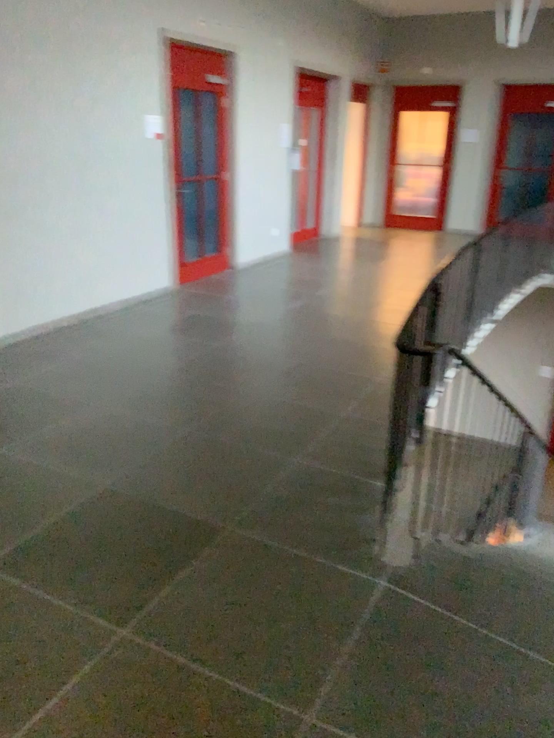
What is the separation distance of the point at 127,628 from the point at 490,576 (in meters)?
1.39

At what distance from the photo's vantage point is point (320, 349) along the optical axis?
483 cm

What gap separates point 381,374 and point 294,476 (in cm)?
152

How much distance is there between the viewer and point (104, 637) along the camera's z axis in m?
2.06

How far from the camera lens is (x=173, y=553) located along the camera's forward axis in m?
2.48

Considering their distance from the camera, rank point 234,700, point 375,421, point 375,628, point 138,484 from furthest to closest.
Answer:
1. point 375,421
2. point 138,484
3. point 375,628
4. point 234,700

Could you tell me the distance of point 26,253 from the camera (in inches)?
185

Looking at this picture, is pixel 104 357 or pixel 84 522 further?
pixel 104 357

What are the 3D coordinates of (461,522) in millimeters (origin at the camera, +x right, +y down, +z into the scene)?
(857, 742, 2846)

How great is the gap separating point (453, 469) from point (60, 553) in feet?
6.11

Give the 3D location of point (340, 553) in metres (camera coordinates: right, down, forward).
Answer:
(0.26, 0.78, 2.51)

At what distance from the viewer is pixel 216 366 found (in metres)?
4.44

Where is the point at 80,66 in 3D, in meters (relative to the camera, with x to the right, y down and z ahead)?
(-1.50, -2.27, 4.75)

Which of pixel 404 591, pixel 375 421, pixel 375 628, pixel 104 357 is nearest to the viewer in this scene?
pixel 375 628

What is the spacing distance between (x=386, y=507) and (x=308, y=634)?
0.81 m

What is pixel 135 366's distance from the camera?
4375 millimetres

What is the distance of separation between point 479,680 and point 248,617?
78cm

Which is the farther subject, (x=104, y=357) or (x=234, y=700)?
(x=104, y=357)

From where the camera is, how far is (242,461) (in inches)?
126

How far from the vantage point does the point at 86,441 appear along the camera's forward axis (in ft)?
11.0

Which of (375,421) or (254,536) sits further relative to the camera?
(375,421)

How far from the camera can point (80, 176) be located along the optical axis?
16.3 ft

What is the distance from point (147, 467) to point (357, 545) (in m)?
1.16
